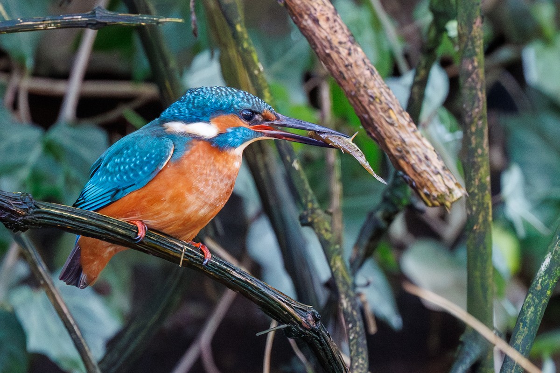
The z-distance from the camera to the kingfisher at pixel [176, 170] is 15 inches.
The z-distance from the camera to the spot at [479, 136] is 17 inches.
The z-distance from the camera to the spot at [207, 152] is 15 inches.
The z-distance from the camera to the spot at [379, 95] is 16 inches.
